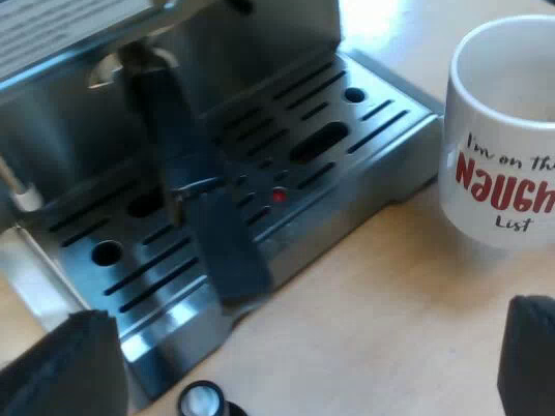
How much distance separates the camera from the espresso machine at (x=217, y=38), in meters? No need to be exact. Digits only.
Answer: 0.43
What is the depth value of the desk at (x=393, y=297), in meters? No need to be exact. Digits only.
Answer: 0.43
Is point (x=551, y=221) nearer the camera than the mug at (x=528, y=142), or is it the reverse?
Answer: mug at (x=528, y=142)
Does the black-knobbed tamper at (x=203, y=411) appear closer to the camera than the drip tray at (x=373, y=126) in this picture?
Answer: Yes.
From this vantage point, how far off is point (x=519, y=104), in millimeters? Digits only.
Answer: 352
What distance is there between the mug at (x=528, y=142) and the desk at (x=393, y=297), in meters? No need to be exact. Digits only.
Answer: 0.17
